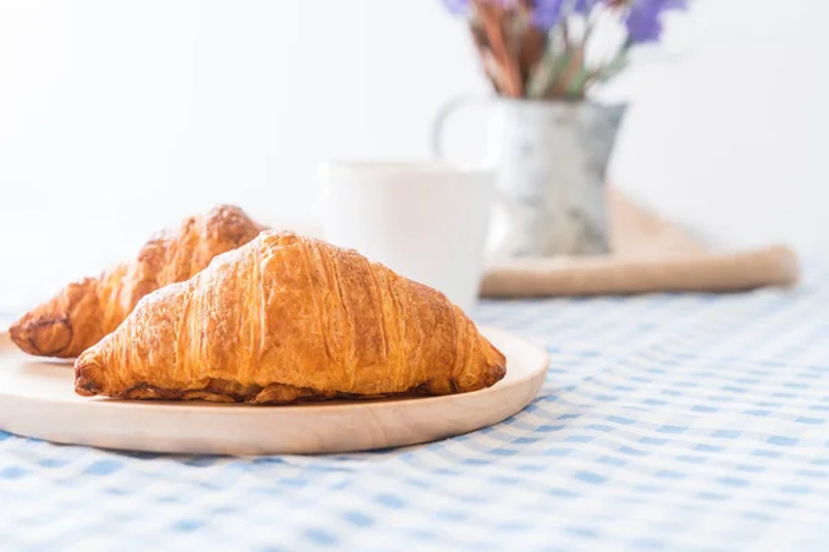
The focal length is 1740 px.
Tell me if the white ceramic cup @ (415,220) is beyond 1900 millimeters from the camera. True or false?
false
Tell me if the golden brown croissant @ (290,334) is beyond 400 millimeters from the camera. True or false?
true
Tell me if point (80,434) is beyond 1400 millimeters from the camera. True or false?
false
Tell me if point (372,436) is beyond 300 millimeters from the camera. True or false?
true
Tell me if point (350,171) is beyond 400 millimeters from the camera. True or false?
true
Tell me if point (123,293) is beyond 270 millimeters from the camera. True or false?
true
